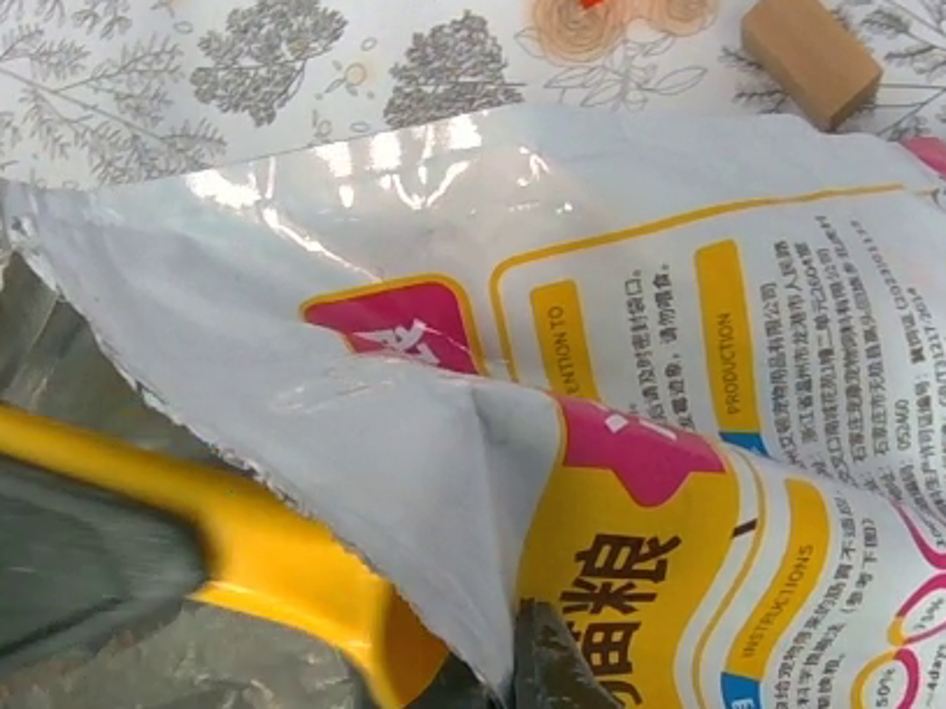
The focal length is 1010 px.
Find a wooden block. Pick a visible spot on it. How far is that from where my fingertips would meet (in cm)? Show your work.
Where the fingertips would meet: pixel (515, 625), depth ≈ 14.9 cm
Wooden block: pixel (817, 59), depth ≈ 35.9 cm
Ahead = object depth − fingertip depth = 35.9 − 14.9 = 21.0 cm
Right of the fingertips ≈ 10.7 cm
Down from the fingertips ≈ -17.7 cm
Distance = √(ahead² + right² + down²) = √(21.0² + 10.7² + (-17.7)²) = 29.5 cm
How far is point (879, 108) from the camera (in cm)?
37.8
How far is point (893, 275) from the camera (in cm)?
20.2
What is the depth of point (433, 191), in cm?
17.9
